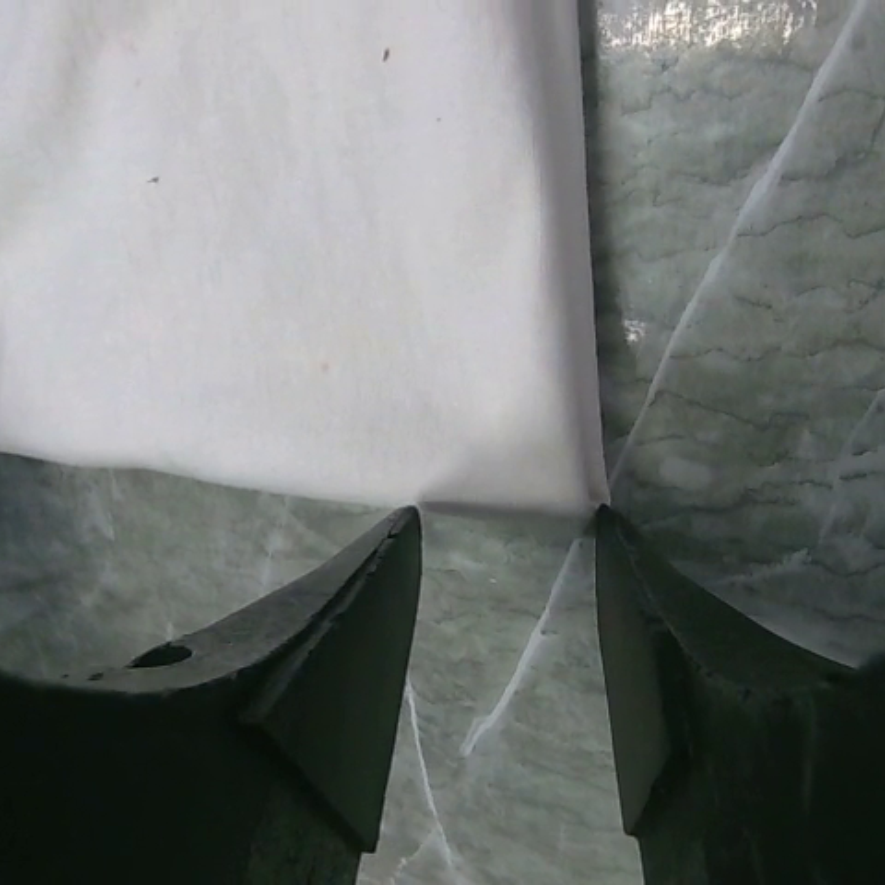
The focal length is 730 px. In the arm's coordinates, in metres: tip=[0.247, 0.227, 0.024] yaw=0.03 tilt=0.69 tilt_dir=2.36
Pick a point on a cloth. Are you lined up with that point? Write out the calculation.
Cloth: pixel (260, 244)
Going straight down, the gripper lands at: (516, 519)
Offset right in the image ~ -0.059 m
Offset up in the image ~ 0.054 m
Image right, in the arm's axes = (cos(yaw), sin(yaw)) = (cos(0.03), sin(0.03)) = (1.000, 0.030)
Image up, in the arm's axes = (-sin(yaw), cos(yaw)) = (-0.030, 1.000)
Move = offset right * image right + offset up * image up = -0.059 * (1.000, 0.030) + 0.054 * (-0.030, 1.000) = (-0.061, 0.052) m
New position = tip + move = (0.247, 0.227) + (-0.061, 0.052) = (0.186, 0.279) m
Length of the move = sqrt((-0.061)**2 + 0.052**2) = 0.080 m
Lined up (within 0.02 m)? 0.080 >= 0.02, so no
